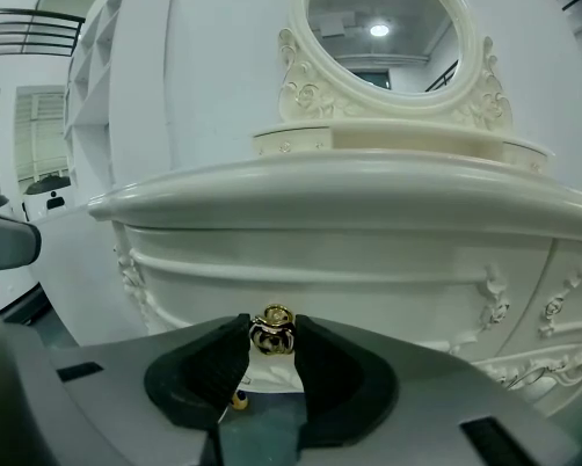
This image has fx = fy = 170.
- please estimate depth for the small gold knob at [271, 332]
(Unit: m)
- 0.094 metres
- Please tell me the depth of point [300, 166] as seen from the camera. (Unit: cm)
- 6.5 centimetres
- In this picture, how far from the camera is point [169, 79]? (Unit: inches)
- 18.8 inches
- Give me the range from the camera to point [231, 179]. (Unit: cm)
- 7.0 centimetres
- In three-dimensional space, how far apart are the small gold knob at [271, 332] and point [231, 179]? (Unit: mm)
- 86 millimetres
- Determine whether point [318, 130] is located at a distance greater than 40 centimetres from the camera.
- no
